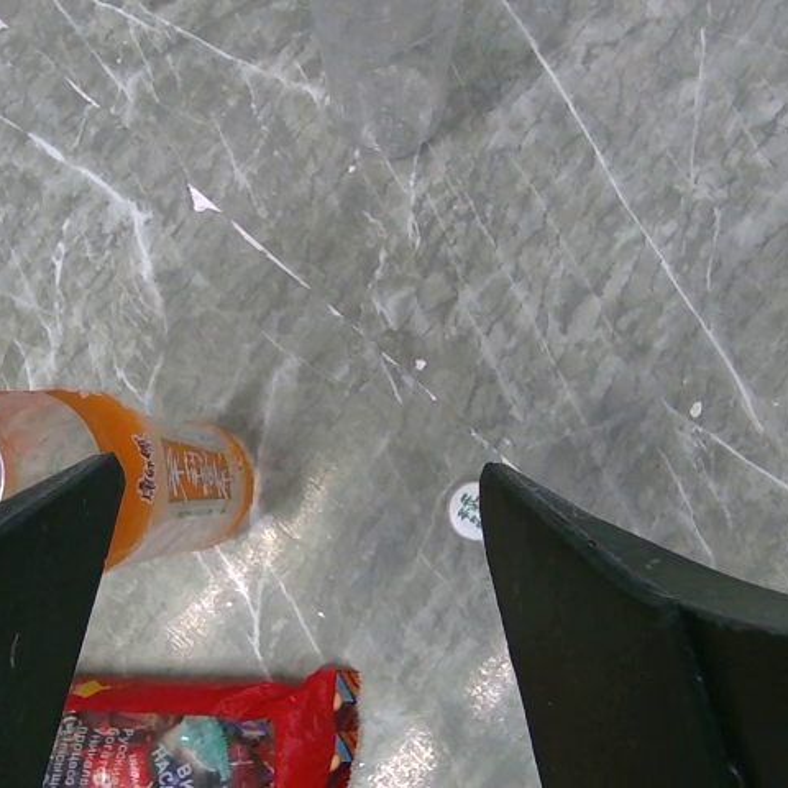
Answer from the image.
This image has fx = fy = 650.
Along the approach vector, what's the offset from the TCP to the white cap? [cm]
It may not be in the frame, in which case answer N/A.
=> Along the gripper's pointing direction, the white cap lies ahead of the fingertips by 8.4 cm.
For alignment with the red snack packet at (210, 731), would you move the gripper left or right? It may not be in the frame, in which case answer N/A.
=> Measured against the claw, the red snack packet at (210, 731) lies left.
